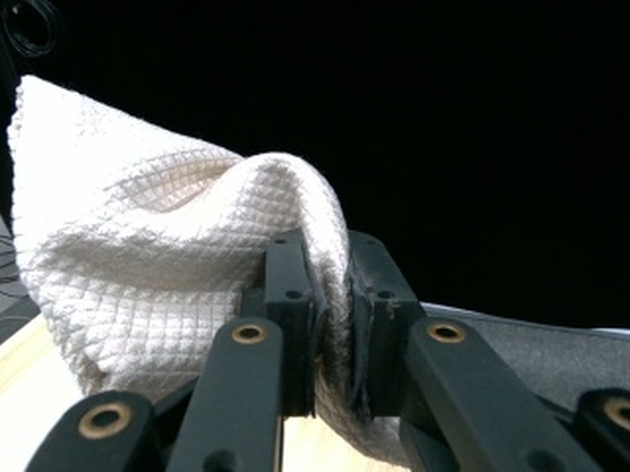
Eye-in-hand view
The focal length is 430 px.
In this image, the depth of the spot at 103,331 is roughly 90 millimetres.
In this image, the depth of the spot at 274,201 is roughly 108 millimetres.
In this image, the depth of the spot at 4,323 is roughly 1523 millimetres.
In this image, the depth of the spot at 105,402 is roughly 58 millimetres.
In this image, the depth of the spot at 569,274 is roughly 1110 millimetres.
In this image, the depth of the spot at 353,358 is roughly 87 millimetres.
